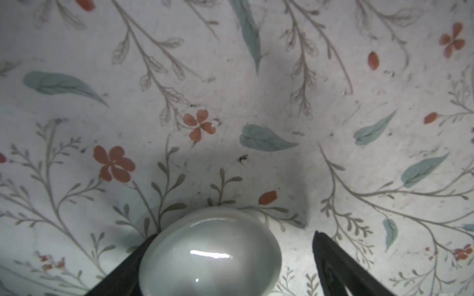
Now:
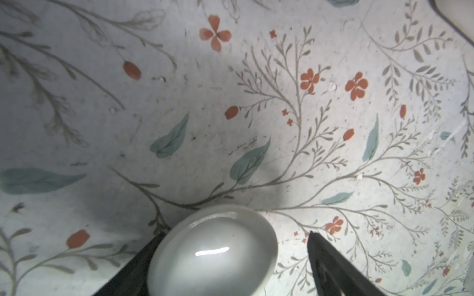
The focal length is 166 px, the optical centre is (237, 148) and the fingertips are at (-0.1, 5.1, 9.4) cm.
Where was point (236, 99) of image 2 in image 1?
[439, 106]
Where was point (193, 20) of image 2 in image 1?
[441, 24]
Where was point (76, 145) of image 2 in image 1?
[304, 116]
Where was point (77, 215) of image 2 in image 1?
[277, 177]
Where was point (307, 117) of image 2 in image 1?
out of view
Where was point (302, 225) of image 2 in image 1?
[436, 243]
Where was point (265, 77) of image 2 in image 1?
[473, 91]
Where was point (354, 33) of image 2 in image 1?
out of view
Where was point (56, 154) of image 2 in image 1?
[287, 120]
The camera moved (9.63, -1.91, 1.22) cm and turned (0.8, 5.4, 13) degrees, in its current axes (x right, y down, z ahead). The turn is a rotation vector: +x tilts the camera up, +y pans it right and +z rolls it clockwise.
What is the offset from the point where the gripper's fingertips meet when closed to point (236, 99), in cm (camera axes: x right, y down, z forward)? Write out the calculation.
In image 1: (439, 106)
Lens distortion: small
With the camera's turn undone = (439, 106) rotated by (-0.8, -5.4, -13) degrees = (391, 74)
Shift in x = 391 - 236 = 155 px
Pixels from centre = 391 - 237 = 154 px
Depth = (focal length * move right - pixels from centre * move ahead) / shift = (166 * 9.63 - 154 * 1.22) / 155 = (1598.58 - 187.88) / 155 = 1410.7 / 155 = 9.1 cm
Right of the camera ~ -0.1 cm
Down from the camera ~ -2.5 cm
Offset = (right, down, depth) - fingertips = (-0.1, -2.5, 9.1) - (-0.1, 5.1, 9.4) = (0.0, -7.6, -0.3) cm
Is that point where the fingertips would close? no
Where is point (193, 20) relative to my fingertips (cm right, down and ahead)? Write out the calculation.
In image 1: (441, 24)
Lens distortion: small
With the camera's turn undone = (441, 24) rotated by (-0.8, -5.4, -13) degrees = (376, 2)
Shift in x = 376 - 193 = 183 px
Pixels from centre = 376 - 237 = 139 px
Depth = (focal length * move right - pixels from centre * move ahead) / shift = (166 * 9.63 - 139 * 1.22) / 183 = (1598.58 - 169.58) / 183 = 1429 / 183 = 7.8 cm
Right of the camera ~ -2.0 cm
Down from the camera ~ -5.6 cm
Offset = (right, down, depth) - fingertips = (-2.0, -5.6, 7.8) - (-0.1, 5.1, 9.4) = (-1.9, -10.7, -1.6) cm
Is that point where the fingertips would close? no
